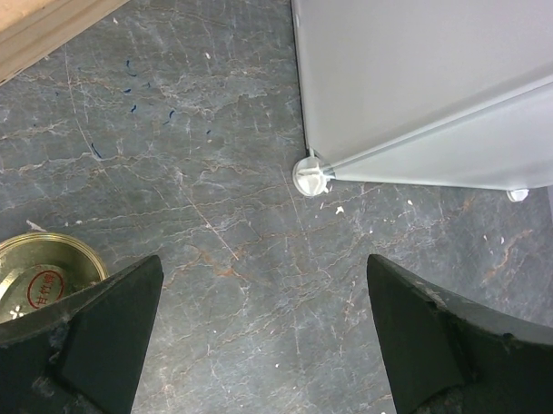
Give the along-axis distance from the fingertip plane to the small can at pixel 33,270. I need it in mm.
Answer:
13 millimeters ahead.
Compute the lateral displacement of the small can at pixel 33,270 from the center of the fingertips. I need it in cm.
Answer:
Should be 11.7 centimeters left.
